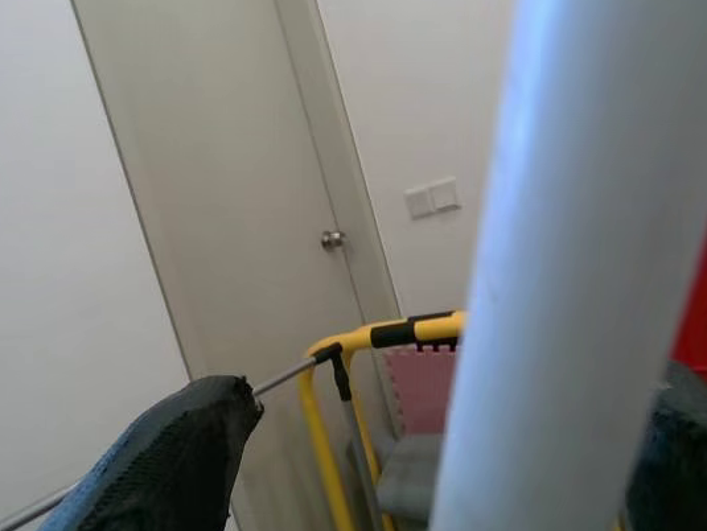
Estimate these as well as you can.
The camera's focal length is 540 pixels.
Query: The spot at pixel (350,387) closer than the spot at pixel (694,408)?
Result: No
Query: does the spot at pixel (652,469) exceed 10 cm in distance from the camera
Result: No
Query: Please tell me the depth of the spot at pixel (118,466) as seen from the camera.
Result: 7.3 cm from the camera.
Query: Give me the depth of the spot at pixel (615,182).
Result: That's 5.4 cm.
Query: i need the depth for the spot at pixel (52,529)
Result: Maybe 6.6 cm.
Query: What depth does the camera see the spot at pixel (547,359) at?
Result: Looks like 5.7 cm.
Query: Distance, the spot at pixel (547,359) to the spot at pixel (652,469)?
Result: Just about 3.3 cm.
